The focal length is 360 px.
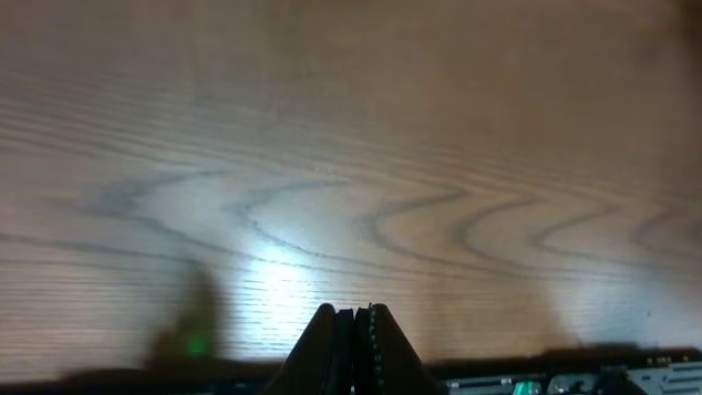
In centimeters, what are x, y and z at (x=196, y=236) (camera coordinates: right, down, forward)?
(-12.7, 3.2, 29.5)

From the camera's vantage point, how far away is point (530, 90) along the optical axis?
12.82 inches

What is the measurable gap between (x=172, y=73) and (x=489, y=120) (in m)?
0.264

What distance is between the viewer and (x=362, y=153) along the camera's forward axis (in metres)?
0.307

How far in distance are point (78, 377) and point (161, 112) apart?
0.244 metres

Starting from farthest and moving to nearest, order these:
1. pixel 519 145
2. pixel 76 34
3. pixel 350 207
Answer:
1. pixel 519 145
2. pixel 350 207
3. pixel 76 34

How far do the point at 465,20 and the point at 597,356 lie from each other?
1.517 ft

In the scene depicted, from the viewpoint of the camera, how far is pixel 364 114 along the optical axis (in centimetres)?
29.7

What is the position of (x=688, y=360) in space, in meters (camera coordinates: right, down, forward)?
(0.477, 0.231, 0.501)

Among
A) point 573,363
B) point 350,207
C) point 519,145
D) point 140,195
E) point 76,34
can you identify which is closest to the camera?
point 76,34

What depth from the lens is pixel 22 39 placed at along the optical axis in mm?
229

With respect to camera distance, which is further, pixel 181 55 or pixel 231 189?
pixel 231 189

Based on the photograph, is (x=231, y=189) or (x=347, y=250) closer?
(x=231, y=189)

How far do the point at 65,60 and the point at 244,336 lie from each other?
25.8 cm

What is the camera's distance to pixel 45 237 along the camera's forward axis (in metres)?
0.268

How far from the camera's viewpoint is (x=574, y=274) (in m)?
0.412

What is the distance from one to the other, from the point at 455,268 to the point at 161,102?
303 mm

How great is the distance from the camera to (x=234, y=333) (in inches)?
13.06

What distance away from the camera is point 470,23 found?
294mm

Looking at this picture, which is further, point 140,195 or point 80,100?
point 140,195

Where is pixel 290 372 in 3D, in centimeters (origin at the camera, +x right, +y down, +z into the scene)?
(-1.0, 3.0, 6.1)

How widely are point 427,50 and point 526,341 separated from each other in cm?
35.7

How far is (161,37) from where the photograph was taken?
246 millimetres
